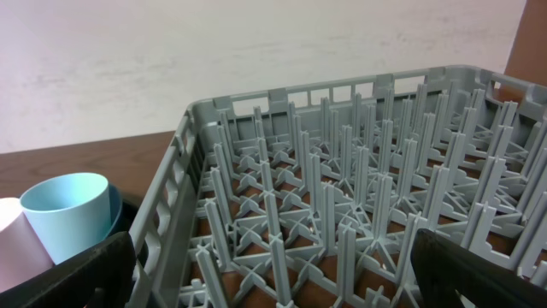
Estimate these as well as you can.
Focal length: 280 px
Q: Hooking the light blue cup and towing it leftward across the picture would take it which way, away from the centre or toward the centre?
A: Away from the centre.
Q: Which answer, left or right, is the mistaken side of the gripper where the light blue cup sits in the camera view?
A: Right.
